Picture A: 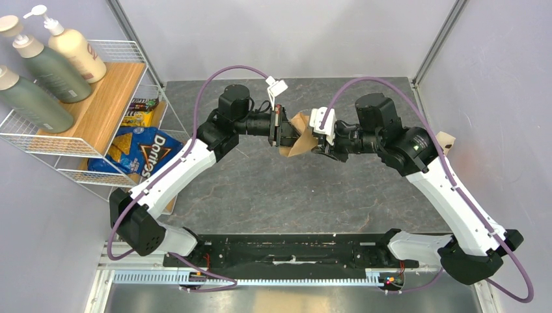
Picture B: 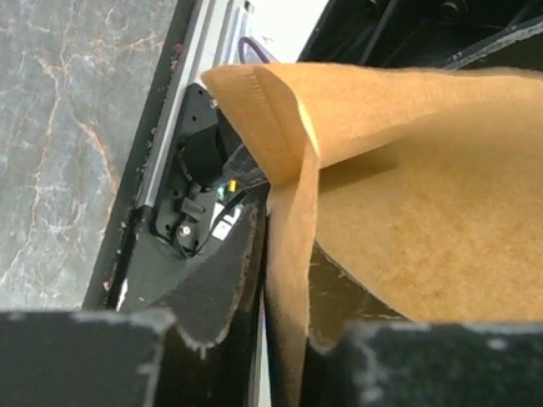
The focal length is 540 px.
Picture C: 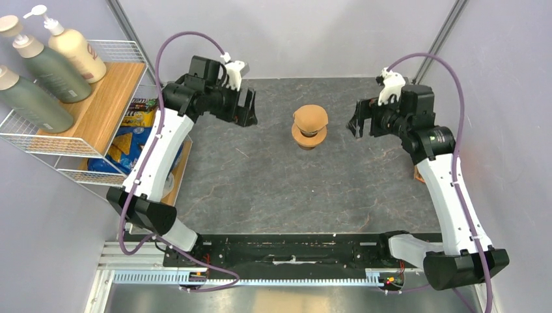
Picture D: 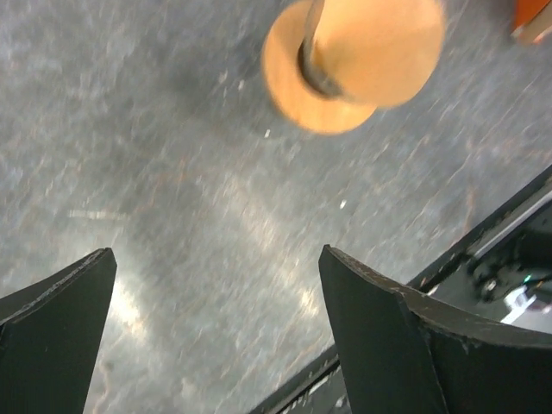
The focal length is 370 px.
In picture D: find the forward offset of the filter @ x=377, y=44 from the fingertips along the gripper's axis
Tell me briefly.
About 16.3 cm.

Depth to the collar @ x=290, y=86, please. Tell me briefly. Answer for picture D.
31.9 cm from the camera.

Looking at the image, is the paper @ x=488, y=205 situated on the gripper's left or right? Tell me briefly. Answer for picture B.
My answer: right.

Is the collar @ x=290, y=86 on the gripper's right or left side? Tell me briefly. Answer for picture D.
Right, as far as I can tell.

